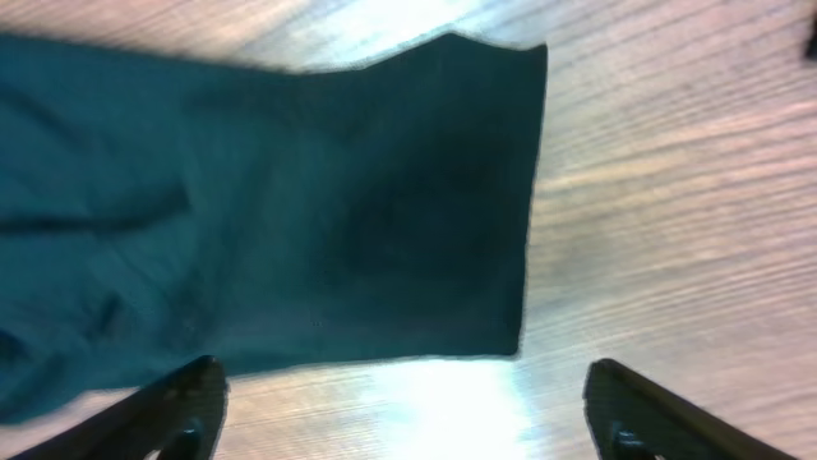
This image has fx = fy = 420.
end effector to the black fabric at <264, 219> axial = 14.8 cm.
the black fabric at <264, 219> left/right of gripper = Left.
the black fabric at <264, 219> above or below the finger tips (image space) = Above.
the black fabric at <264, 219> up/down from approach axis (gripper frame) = Down by 2.3 cm.
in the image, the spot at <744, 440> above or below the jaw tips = Below.
